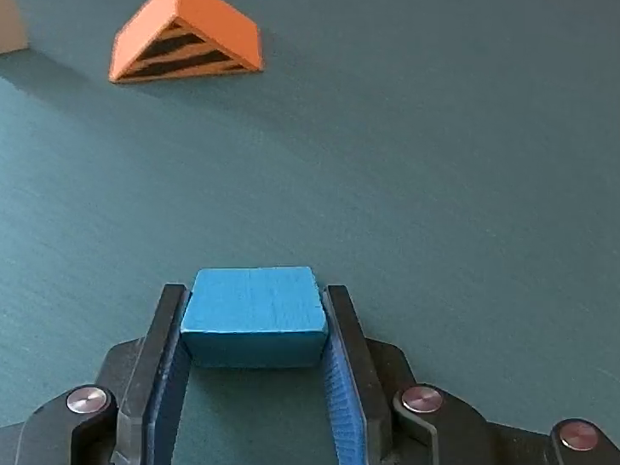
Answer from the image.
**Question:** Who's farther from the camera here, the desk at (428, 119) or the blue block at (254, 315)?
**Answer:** the desk

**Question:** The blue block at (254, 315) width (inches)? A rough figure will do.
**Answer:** about 1 in

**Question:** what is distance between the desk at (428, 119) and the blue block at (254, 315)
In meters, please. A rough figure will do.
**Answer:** about 0.10 m

